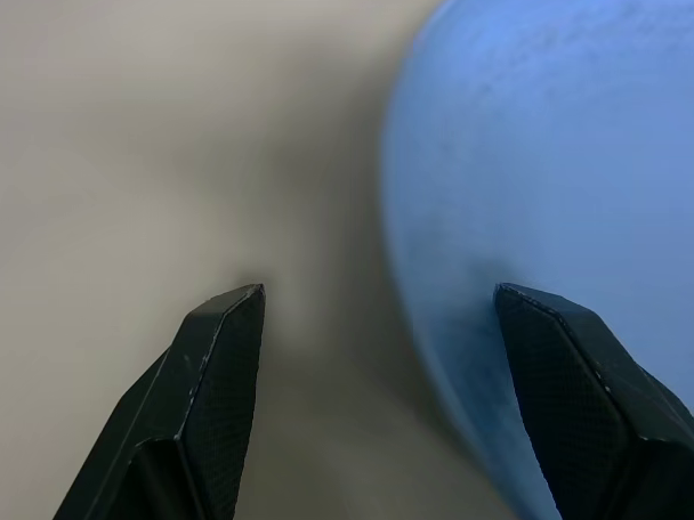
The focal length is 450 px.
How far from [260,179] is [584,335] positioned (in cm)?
7.7

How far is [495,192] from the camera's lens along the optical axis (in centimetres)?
12.0

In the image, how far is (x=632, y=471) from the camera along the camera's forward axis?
61mm

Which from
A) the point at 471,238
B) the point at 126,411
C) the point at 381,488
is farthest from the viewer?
the point at 471,238

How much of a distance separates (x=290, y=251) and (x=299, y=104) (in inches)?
1.66

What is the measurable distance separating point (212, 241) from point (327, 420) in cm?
4.7

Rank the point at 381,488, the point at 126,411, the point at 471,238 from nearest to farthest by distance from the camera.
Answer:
the point at 126,411, the point at 381,488, the point at 471,238

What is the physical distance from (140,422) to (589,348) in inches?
2.66

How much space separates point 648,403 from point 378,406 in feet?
0.165

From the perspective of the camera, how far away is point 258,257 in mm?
102

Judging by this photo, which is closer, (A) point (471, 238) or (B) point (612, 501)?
(B) point (612, 501)

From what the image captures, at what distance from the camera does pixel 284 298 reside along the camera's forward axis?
0.332ft

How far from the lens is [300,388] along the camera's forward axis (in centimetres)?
9.7

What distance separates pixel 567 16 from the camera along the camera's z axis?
5.17 inches

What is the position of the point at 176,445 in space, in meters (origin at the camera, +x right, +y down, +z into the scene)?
(-0.023, 0.025, 0.059)

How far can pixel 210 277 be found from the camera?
3.90 inches

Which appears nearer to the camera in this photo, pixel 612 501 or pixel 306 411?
pixel 612 501

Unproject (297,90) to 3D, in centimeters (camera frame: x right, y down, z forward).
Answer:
(-1.3, -4.6, 12.1)

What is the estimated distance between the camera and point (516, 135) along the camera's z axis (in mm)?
126

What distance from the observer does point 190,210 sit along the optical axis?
107 mm

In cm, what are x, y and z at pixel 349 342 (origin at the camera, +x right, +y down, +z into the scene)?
(0.1, 1.8, 10.0)

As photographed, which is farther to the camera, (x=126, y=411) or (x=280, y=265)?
(x=280, y=265)

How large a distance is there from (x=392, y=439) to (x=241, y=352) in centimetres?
3.6
